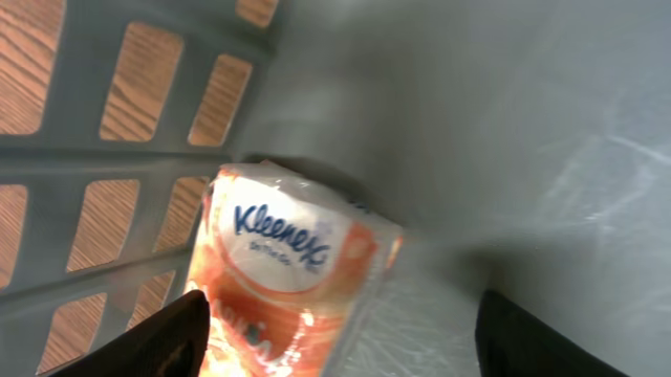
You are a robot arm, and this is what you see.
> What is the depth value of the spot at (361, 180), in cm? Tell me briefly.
Measured from the camera, the spot at (361, 180) is 11.2cm away.
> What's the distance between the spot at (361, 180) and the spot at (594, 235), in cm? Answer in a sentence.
The vector from the spot at (361, 180) to the spot at (594, 235) has a length of 6.6cm.
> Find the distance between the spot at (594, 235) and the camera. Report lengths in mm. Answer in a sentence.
The distance between the lens and the spot at (594, 235) is 89mm.
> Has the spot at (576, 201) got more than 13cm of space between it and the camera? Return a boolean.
False
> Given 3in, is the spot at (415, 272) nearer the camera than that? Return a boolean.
False
